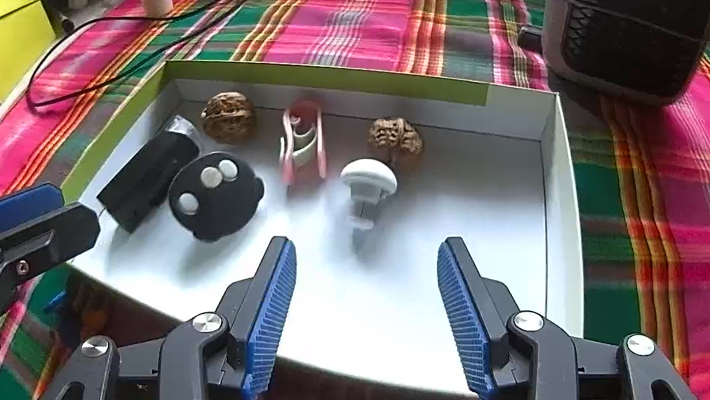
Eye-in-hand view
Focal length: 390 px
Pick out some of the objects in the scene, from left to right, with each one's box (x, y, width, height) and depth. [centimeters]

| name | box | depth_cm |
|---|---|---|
| white shallow box | [63, 61, 520, 334] | 19.2 |
| black round object | [168, 152, 96, 90] | 17.3 |
| walnut | [201, 92, 56, 53] | 20.1 |
| pink plastic clip | [279, 100, 47, 86] | 20.6 |
| white mushroom-shaped object | [340, 158, 58, 72] | 17.0 |
| walnut | [368, 118, 56, 52] | 18.1 |

